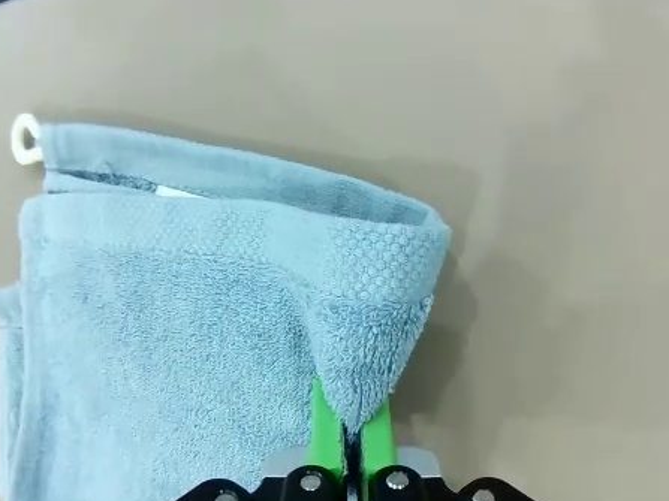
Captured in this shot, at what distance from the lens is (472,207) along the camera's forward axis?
0.515 ft

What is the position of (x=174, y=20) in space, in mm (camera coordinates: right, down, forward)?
(-61, -88, 189)

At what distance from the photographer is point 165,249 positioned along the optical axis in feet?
0.547

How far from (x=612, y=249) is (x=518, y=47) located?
67 mm

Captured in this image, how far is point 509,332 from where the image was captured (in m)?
0.154

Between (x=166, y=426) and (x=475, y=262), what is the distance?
11.3 centimetres

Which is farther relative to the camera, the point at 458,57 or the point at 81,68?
the point at 81,68

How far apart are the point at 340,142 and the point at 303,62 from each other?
0.103 feet

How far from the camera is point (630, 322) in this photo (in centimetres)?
14.3

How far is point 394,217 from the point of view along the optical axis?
0.521ft

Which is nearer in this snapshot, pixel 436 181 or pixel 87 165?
pixel 436 181

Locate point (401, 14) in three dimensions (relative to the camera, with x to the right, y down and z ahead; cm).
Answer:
(2.2, -7.6, 16.3)

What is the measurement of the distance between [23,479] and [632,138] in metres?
0.254

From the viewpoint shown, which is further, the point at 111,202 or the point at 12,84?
the point at 12,84

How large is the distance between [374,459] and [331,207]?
0.080 metres

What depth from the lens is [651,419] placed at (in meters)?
0.140

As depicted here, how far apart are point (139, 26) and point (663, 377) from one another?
0.224 metres

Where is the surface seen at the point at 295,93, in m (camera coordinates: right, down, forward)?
(-0.013, -0.052, 0.174)

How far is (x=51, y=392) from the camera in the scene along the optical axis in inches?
7.17

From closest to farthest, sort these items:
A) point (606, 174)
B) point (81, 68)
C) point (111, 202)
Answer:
point (606, 174) → point (111, 202) → point (81, 68)

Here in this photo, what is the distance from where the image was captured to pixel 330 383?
0.131m

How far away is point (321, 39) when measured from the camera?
171 mm

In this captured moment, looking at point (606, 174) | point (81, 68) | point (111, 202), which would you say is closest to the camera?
point (606, 174)
